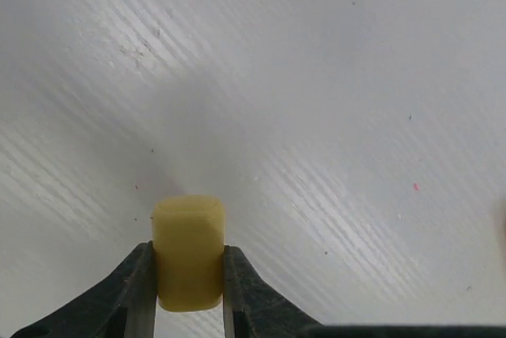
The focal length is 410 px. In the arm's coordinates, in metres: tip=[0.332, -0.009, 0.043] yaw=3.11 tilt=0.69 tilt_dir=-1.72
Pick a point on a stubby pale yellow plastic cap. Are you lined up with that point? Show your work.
Stubby pale yellow plastic cap: at (188, 237)
Where the gripper would land if lowered vertically: (190, 252)
Gap right in the image ≈ -0.001 m
Gap up in the image ≈ 0.010 m
Image right, in the arm's axes = (cos(yaw), sin(yaw)) = (cos(3.11), sin(3.11)) = (-1.000, 0.032)
Image up, in the arm's axes = (-sin(yaw), cos(yaw)) = (-0.032, -1.000)
Move = gap right × image right + gap up × image up = -0.001 × (-1.000, 0.032) + 0.010 × (-0.032, -1.000) = (0.001, -0.010) m
New position = tip + move = (0.332, -0.009) + (0.001, -0.010) = (0.333, -0.019) m
Distance to move = √(0.001² + (-0.010)²) = 0.010 m
Lined up (within 0.02 m)? 0.010 < 0.02, so yes
